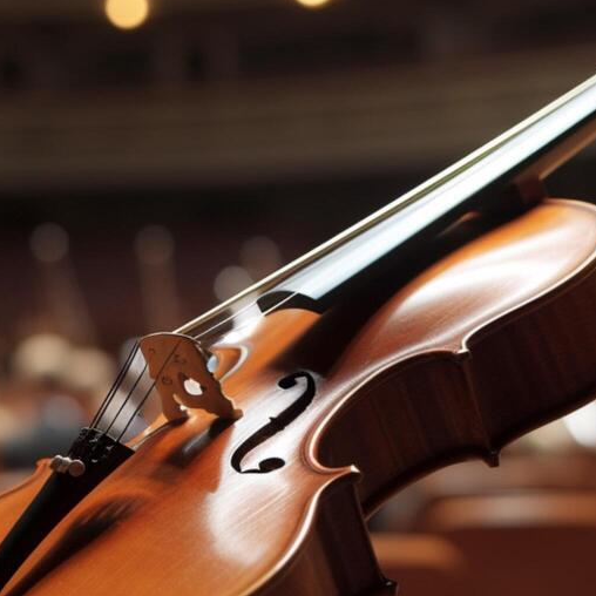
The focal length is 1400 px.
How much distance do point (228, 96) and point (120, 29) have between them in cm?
182

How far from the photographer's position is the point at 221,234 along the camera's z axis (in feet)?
40.9

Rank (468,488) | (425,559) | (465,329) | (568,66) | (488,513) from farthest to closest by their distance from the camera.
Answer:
(568,66)
(468,488)
(488,513)
(425,559)
(465,329)

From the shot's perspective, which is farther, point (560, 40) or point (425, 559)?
point (560, 40)

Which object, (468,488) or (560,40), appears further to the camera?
(560,40)

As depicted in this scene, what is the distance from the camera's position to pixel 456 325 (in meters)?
1.01

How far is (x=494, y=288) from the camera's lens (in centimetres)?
105

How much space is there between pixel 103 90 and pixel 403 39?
2907mm

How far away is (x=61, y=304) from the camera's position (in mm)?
11660

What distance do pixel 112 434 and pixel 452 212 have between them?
30 centimetres

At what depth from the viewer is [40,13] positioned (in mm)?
12678

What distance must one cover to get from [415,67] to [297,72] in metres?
2.14

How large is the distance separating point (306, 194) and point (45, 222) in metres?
2.47

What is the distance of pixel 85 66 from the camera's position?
13707 mm

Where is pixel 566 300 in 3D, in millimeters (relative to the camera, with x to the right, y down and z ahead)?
(190, 2, 1005)

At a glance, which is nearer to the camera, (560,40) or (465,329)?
(465,329)

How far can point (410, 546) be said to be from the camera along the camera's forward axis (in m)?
1.91

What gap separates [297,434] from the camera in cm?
91

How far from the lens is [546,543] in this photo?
226 centimetres

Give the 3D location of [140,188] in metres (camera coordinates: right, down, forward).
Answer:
(-1.42, -0.99, 12.56)

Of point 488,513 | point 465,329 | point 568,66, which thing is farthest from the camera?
point 568,66

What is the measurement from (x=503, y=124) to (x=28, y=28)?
4819mm

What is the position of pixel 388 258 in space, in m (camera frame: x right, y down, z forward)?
(0.07, -0.03, 1.04)
